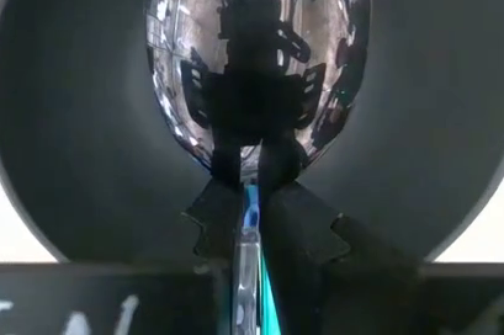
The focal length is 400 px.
Operator: How far must you still advance to be level with the bowl at (53, 76) in centimetres?
Robot: 2.2 centimeters along the approach axis.
Operator: Lateral shift needed to align the end effector with the bowl at (53, 76) in centimetres?
Robot: 6.0 centimeters to the left, more or less.
Operator: Do you know how far the fingertips are from the shiny spoon at (255, 4) in centimetres?
Robot: It measures 5.2 centimeters.
Operator: Does the hand have to go higher or lower in its camera image to point at the bowl at (53, 76)?
Robot: In the picture, up.
